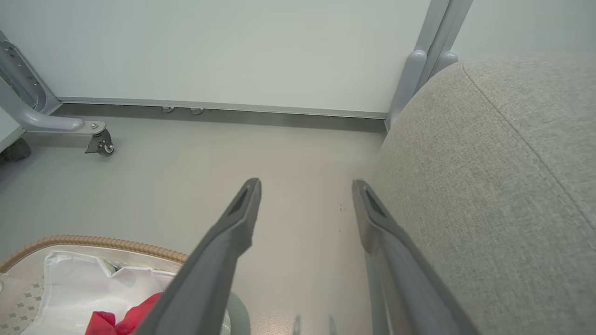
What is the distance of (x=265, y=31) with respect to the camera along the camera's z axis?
46.0cm

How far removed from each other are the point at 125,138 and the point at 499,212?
30.53 inches

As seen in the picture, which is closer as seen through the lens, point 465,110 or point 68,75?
point 465,110

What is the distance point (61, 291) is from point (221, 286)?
0.400m

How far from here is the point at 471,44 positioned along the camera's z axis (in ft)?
1.481

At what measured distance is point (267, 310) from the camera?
0.360 meters

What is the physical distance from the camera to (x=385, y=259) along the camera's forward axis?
71 millimetres

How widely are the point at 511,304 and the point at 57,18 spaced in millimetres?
825

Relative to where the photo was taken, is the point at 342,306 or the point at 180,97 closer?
the point at 342,306

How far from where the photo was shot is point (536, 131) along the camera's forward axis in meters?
0.151

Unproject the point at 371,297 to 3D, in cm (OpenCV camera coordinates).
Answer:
(12.3, 21.6, 37.5)

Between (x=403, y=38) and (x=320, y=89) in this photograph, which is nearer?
(x=403, y=38)

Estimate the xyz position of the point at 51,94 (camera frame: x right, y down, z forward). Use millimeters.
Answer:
(-688, -203, 604)

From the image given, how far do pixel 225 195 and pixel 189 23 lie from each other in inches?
14.36

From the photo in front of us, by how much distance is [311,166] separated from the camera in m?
0.561

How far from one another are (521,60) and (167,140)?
2.289ft

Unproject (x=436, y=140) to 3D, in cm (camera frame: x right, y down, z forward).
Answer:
(13.1, -2.5, 21.4)

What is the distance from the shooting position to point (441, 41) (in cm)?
45.1

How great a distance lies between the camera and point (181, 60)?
0.516 meters

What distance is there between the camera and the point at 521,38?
0.431 m

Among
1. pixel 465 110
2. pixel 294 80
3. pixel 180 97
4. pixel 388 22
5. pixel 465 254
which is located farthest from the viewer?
pixel 180 97

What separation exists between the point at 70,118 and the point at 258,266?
57.6 cm

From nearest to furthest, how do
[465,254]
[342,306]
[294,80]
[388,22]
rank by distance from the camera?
[465,254]
[342,306]
[388,22]
[294,80]
